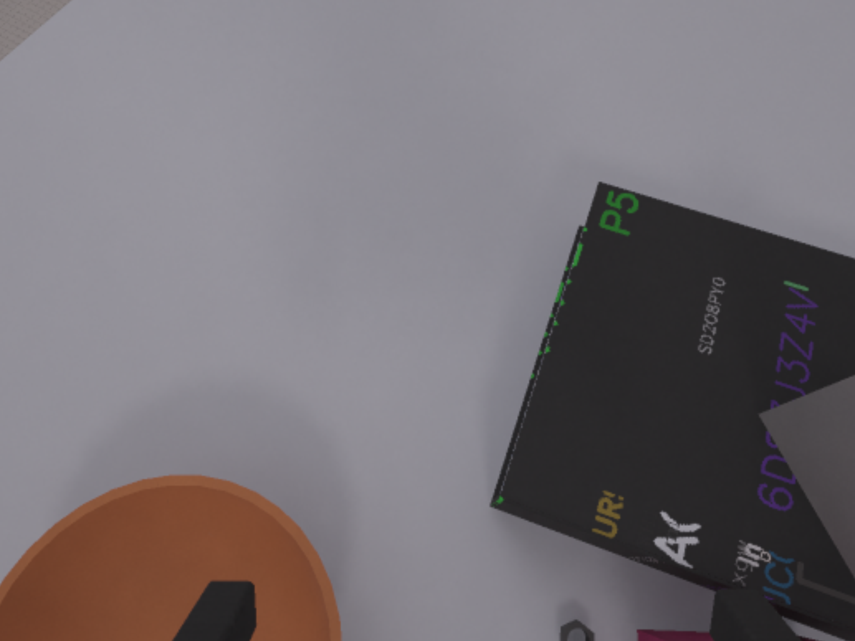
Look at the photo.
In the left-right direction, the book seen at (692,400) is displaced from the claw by 7.0 centimeters right.
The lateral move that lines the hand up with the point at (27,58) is 20.3 centimeters left.
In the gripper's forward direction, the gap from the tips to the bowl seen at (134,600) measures 6.0 centimeters.
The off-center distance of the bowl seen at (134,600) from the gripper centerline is 10.5 centimeters left.
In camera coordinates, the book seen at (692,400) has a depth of 17.3 centimeters.
